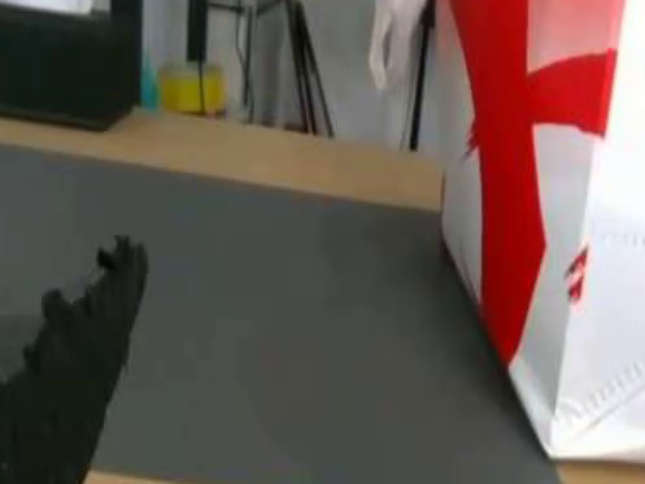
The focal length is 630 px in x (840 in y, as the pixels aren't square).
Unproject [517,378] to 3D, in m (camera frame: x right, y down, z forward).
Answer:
(0.121, 0.063, 0.382)

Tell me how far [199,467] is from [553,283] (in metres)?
0.206

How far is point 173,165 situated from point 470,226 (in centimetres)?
37.7

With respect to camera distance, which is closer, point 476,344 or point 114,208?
point 476,344

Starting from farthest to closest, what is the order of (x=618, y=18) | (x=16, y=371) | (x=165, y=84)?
(x=165, y=84) → (x=618, y=18) → (x=16, y=371)

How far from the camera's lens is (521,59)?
13.60 inches

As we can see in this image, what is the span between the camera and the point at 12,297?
0.440 m

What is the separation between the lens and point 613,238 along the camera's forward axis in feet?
1.073

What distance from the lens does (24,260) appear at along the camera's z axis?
19.07 inches

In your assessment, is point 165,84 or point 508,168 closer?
point 508,168

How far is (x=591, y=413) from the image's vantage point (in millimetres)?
350

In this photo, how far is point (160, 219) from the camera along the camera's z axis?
57.3cm

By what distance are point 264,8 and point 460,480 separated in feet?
7.360

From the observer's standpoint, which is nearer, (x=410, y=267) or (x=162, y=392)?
(x=162, y=392)

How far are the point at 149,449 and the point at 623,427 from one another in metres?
0.266

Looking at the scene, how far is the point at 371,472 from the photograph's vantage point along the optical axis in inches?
13.63

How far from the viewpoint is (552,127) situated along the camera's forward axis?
332mm

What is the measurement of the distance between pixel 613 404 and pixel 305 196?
1.273ft

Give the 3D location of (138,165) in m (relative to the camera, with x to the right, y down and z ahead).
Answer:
(-0.194, -0.060, 0.679)

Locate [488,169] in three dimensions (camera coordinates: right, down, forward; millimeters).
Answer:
(105, -34, 392)

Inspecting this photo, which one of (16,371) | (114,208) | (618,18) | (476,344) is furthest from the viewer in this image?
(114,208)

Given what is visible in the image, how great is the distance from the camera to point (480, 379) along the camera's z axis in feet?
1.408

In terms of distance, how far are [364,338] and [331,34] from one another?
2704 millimetres
